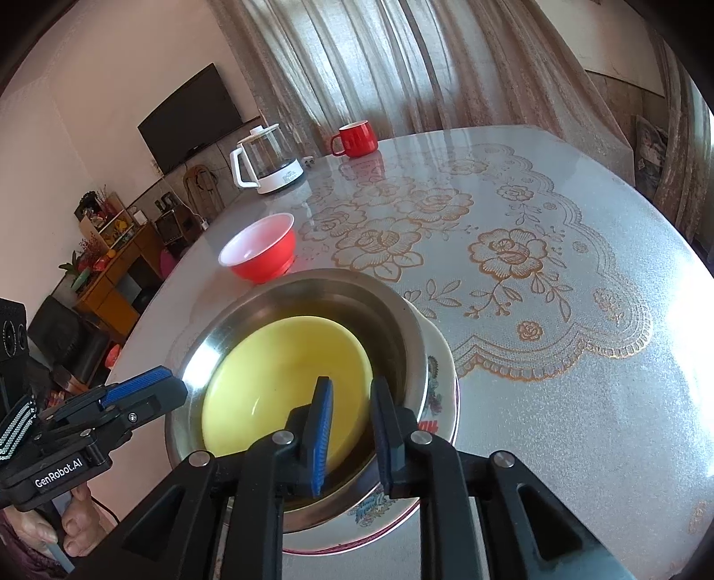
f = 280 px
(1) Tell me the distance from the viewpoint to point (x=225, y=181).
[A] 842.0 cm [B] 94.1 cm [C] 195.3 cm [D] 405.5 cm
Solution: C
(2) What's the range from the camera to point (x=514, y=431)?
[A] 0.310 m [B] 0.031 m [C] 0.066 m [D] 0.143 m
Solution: D
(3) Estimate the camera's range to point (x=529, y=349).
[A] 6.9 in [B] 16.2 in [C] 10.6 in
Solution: A
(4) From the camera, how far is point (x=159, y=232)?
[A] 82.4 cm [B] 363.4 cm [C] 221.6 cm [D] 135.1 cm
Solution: C
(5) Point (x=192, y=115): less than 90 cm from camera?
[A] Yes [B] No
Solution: B
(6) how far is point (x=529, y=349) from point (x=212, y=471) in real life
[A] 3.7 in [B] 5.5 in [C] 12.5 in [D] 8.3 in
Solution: D
